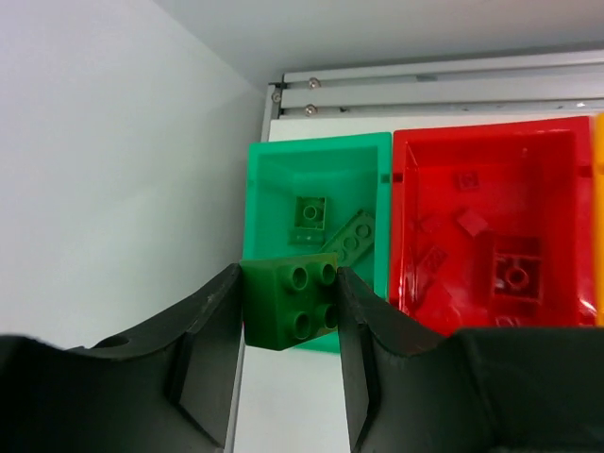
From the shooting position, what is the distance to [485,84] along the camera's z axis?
33.1 cm

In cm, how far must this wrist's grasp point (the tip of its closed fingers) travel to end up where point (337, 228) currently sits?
20.8

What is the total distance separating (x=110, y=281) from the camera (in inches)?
12.38

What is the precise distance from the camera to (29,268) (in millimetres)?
253

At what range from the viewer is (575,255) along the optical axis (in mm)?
216

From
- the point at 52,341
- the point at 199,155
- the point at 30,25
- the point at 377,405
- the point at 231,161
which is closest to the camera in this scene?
the point at 377,405

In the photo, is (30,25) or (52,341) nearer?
(30,25)

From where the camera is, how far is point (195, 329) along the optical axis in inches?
3.27

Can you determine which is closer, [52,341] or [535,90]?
[52,341]

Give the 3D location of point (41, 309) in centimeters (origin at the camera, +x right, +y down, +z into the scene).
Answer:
(-19.1, 5.6, 26.4)

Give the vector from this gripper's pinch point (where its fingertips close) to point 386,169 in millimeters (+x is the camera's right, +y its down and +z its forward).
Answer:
(64, -61, 114)

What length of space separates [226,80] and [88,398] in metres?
0.442

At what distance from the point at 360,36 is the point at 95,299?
0.338 m

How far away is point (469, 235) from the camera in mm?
304

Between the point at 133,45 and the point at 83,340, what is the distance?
0.249m

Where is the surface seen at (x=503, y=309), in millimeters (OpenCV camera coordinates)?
(151, 59, 278)

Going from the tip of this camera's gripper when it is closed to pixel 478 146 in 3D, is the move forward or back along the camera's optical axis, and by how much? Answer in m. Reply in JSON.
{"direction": "forward", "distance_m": 0.111}

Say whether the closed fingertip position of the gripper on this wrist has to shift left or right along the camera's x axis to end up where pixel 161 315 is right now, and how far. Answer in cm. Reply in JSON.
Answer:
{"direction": "left", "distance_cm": 3.1}

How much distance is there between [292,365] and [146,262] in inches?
6.84

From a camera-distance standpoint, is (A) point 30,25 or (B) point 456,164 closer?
(A) point 30,25

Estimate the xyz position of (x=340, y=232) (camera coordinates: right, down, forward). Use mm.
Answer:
(33, 1, 343)

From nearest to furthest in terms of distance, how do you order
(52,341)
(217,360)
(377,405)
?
(377,405)
(217,360)
(52,341)

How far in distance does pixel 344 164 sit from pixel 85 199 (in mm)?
215

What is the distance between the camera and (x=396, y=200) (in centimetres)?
25.7

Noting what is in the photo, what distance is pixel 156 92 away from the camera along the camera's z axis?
338 millimetres

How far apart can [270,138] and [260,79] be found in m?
0.117

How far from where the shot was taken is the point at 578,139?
220mm
